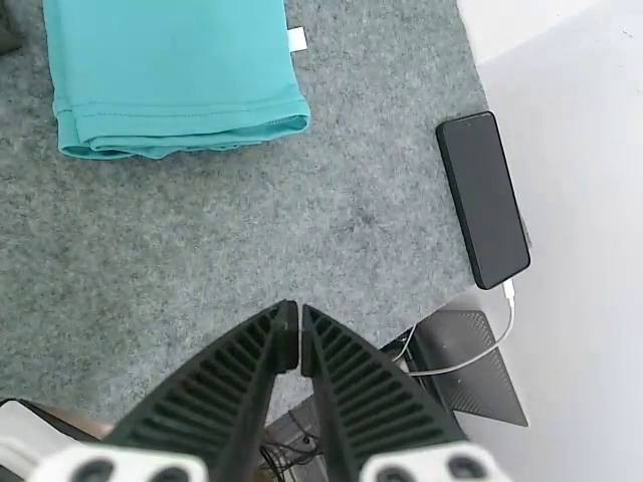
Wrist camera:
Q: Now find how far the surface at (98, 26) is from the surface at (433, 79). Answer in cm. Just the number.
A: 29.0
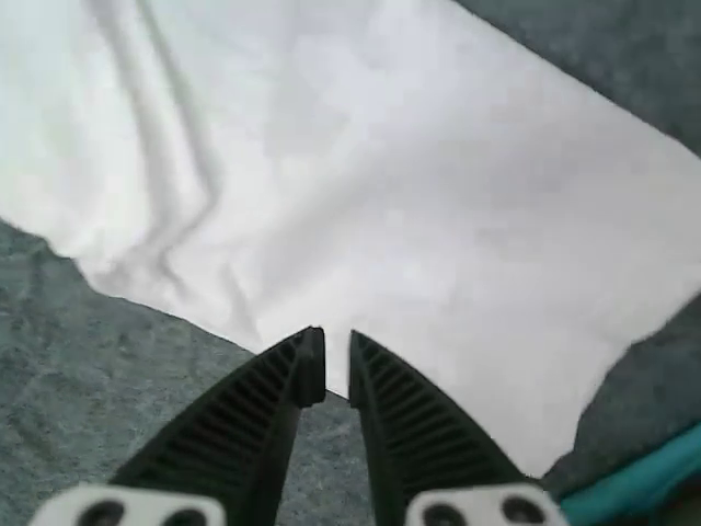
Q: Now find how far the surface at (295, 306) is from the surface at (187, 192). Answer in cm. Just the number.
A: 6.0
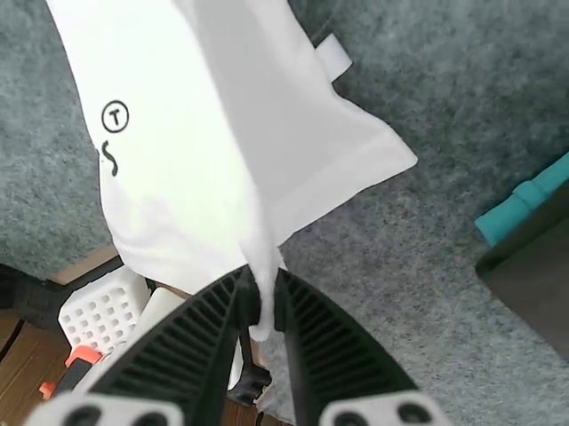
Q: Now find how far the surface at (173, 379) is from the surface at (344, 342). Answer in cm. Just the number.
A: 4.0
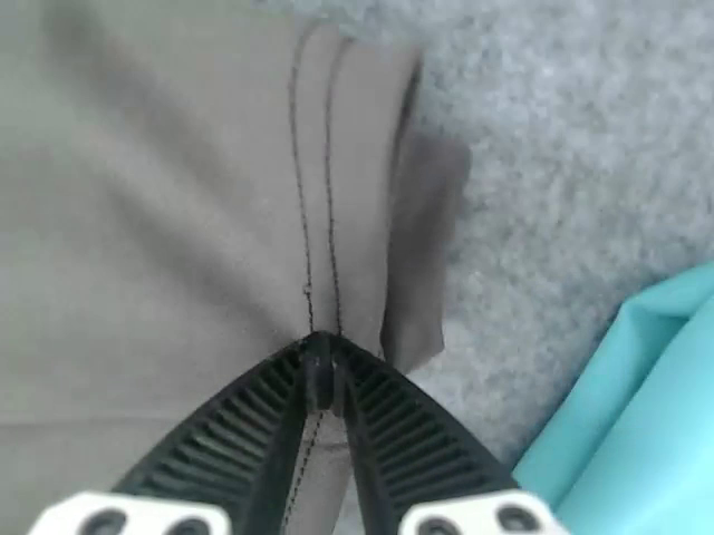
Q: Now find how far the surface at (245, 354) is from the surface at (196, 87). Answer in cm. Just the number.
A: 6.5
